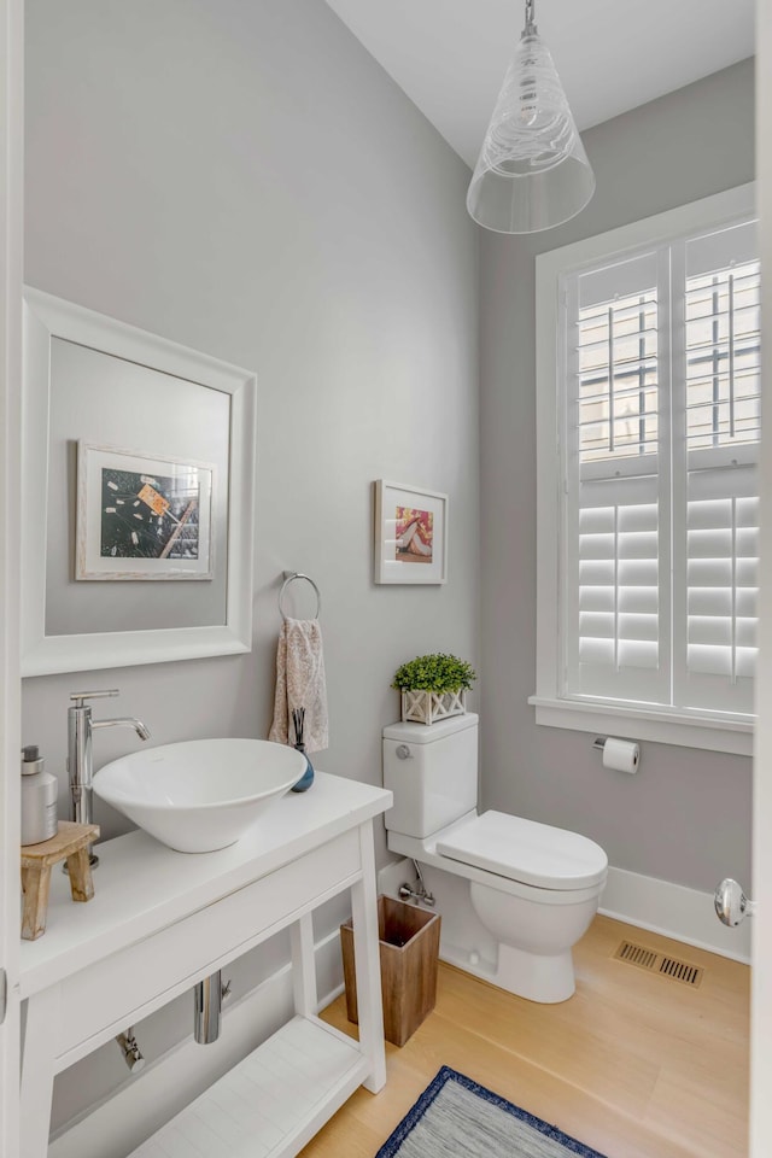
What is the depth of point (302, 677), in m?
1.619
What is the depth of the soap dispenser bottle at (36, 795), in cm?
92.7
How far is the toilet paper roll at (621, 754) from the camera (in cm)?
221.9
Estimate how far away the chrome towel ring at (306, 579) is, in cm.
170.4
